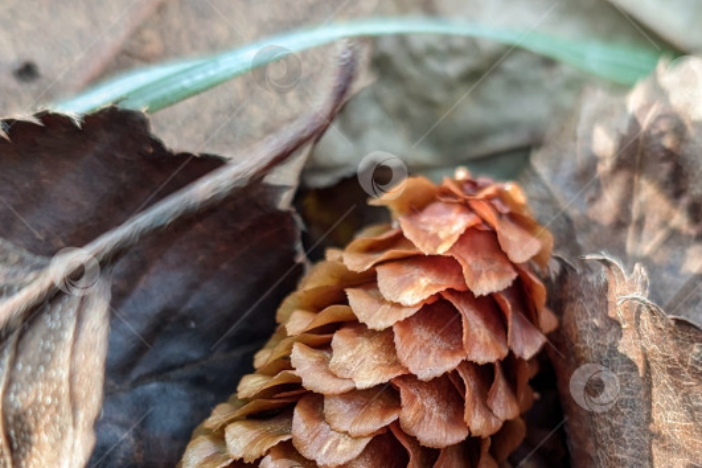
Depth of the spot at (332, 409) from the viewer? [centimetres] Digits only.
9.1
Measure the brown pine cone at (349, 432) to the green grass blade at (270, 49), straight line. [centimetres] Digits only.
4.3
Looking at this photo, what's the depth of the spot at (495, 298)? [centimetres] Digits only.
9.6
Give me the range from the camera to the brown pine cone at (349, 432). [centimetres] Digits only.
9.0
